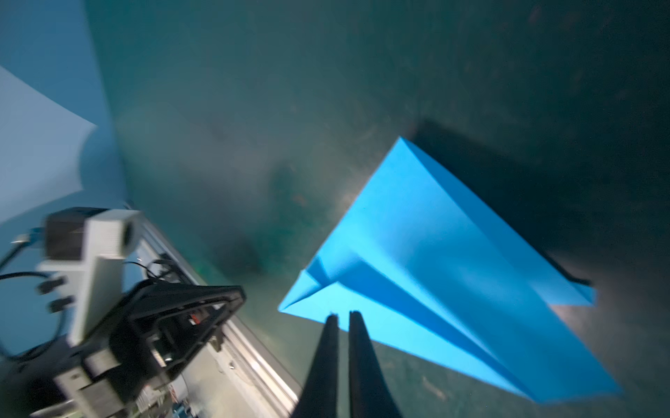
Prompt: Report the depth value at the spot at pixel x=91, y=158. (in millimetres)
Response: Maybe 459 millimetres.

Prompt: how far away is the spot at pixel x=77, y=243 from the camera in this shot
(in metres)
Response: About 0.161 metres from the camera.

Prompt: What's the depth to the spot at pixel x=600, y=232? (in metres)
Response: 0.082 metres.

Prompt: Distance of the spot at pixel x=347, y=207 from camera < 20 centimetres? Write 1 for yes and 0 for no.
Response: 1

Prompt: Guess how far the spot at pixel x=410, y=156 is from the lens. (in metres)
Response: It's 0.107 metres away.

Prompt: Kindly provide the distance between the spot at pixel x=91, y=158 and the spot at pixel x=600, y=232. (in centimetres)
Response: Straight line: 69.0 centimetres.

